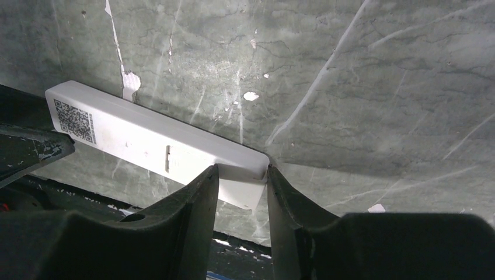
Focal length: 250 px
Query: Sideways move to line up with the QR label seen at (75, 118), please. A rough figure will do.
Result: Left: 11 centimetres
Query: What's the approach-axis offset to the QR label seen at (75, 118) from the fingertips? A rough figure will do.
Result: 3 centimetres
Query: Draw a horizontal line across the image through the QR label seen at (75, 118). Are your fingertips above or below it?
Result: Below
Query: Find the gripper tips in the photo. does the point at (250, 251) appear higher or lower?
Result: Lower
